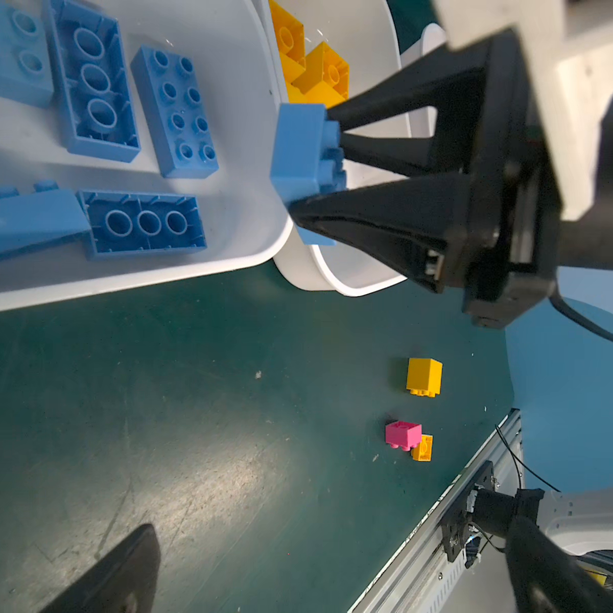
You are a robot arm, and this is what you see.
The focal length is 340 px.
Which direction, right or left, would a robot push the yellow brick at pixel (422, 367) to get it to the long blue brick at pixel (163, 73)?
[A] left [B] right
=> [A] left
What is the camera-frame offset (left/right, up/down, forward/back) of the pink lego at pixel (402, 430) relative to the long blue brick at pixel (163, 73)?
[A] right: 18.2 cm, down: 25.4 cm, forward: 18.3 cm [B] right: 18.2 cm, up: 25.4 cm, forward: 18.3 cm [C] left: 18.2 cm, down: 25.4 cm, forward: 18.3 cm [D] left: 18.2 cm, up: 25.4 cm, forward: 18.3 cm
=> [A] right: 18.2 cm, down: 25.4 cm, forward: 18.3 cm
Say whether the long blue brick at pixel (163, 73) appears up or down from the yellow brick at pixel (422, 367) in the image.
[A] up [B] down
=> [A] up
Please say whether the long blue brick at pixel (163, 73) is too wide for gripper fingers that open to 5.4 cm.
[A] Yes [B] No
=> [B] No
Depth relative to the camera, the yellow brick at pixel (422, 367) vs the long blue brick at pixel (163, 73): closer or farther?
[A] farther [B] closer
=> [A] farther
